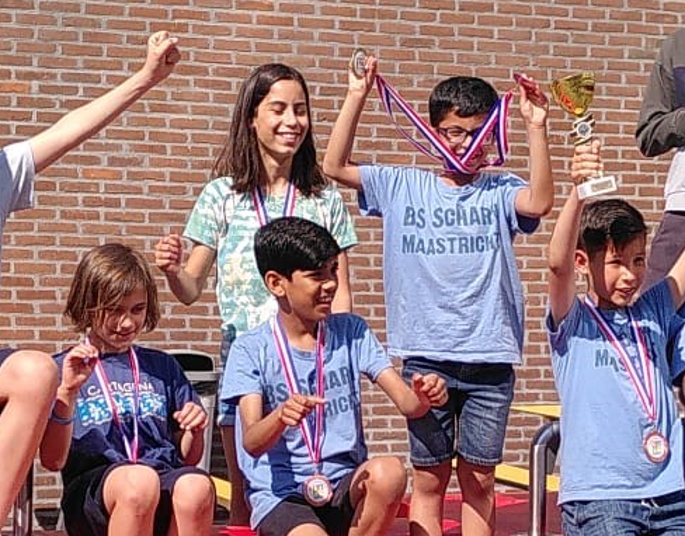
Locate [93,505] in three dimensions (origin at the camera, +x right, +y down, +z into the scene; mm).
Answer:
(-716, 683, 4642)

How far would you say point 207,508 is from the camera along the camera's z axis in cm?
452

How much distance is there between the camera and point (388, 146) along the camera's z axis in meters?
9.96

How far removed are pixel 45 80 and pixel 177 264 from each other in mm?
4254

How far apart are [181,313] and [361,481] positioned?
494 cm

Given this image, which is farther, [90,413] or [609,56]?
[609,56]

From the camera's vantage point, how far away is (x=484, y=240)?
5.18 m

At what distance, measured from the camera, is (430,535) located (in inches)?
198

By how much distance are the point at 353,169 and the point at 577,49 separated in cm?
524

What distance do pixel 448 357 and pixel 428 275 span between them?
27 cm

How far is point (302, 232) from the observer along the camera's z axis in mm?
4729

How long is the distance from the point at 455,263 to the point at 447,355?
29 centimetres

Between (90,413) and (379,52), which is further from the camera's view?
(379,52)

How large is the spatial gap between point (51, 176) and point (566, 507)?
16.5ft

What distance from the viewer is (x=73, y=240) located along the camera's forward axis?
30.4ft

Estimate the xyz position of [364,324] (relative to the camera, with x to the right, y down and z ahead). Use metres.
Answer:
(0.07, 0.17, 4.94)

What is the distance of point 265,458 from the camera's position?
4.83 metres

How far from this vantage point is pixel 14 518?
4917 mm

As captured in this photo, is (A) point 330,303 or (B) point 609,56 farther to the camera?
(B) point 609,56

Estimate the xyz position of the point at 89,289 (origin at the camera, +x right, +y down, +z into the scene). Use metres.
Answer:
(-0.75, 0.06, 4.82)

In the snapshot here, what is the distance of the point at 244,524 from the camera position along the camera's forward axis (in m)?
5.35
